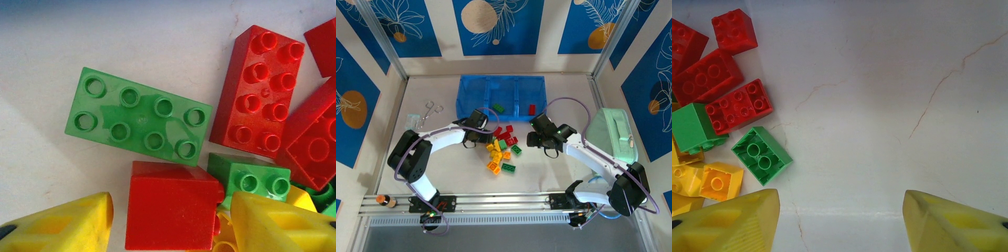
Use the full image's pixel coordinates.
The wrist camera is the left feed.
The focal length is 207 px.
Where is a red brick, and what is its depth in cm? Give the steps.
Position in the image: (173, 202)
Edge pixels: (128, 205), (215, 212)
Size in the image = √((215 - 128)² + (212 - 205)²) = 87 px
True size ≈ 3.8 cm
Distance from the camera = focal length · true size / size in the image = 207 · 3.8 / 87 = 9.0 cm
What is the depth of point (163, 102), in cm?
9.5
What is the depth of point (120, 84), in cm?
9.2
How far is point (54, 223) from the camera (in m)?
0.072
